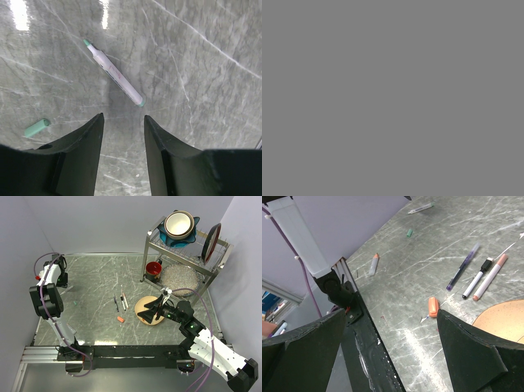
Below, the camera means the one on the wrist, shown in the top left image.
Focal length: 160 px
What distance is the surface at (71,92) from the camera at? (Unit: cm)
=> Around 20.4 cm
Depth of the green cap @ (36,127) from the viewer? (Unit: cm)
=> Around 20.8 cm
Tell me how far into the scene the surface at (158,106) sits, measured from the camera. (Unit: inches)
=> Around 9.7 in
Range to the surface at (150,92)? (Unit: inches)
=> Around 9.1 in
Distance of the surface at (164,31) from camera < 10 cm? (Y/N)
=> N
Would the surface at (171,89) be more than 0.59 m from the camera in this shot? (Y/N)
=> N
